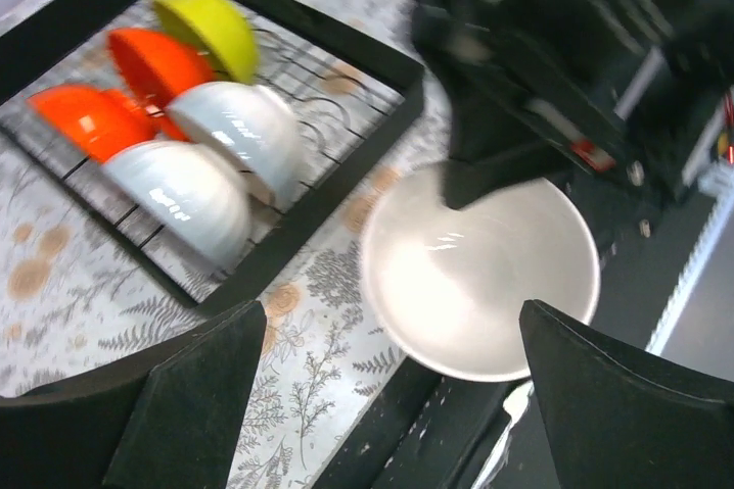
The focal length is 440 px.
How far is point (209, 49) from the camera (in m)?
0.400
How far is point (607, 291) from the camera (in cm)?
36.2
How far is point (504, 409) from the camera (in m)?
0.333
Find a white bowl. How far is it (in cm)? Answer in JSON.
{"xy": [166, 173], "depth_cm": 30.2}
